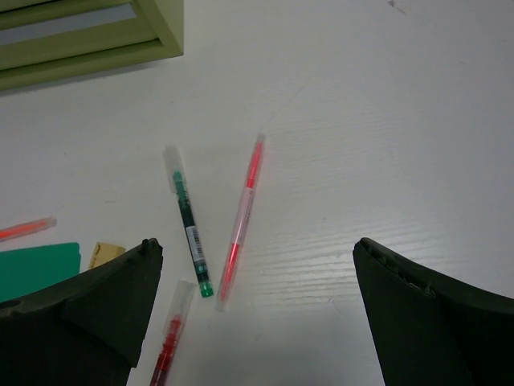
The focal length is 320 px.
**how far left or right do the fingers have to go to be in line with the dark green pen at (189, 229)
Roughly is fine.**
Left: 56 mm

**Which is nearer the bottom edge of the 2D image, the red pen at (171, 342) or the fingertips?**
The red pen at (171, 342)

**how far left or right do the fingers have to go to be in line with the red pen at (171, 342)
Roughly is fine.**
Left: 66 mm

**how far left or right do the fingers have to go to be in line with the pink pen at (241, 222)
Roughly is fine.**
Left: 13 mm

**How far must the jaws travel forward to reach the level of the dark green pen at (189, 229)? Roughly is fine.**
72 mm

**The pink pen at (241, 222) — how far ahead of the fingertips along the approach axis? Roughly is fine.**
75 mm

